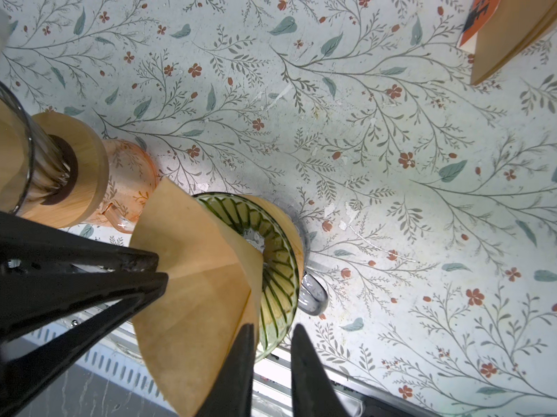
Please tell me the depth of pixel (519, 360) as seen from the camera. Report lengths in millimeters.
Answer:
approximately 269 mm
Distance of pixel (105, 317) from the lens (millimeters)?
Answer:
approximately 111 mm
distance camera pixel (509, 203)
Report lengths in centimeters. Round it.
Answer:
approximately 27 cm
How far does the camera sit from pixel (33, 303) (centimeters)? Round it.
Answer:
approximately 8 cm
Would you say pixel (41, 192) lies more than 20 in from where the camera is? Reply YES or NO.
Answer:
NO
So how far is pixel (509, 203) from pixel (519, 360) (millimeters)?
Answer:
approximately 163 mm
